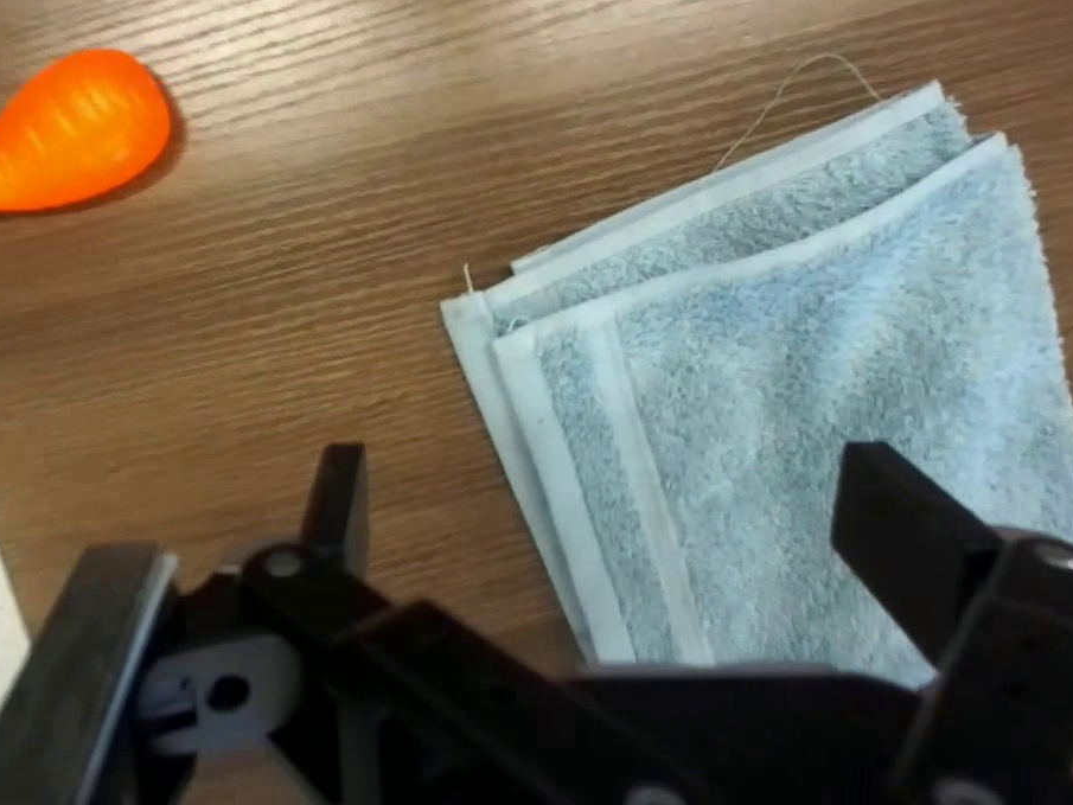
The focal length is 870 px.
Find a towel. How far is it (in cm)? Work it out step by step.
Location: (695, 385)
Opposite edges: (562, 552), (1064, 370)
Apparent size = √((1064 - 562)² + (552 - 370)²) = 534 px
True size ≈ 17.6 cm
Distance = focal length · true size / apparent size = 870 · 17.6 / 534 = 28.7 cm
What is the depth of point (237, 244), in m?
0.285
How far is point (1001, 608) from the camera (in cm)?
9.4
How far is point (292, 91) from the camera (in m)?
0.277
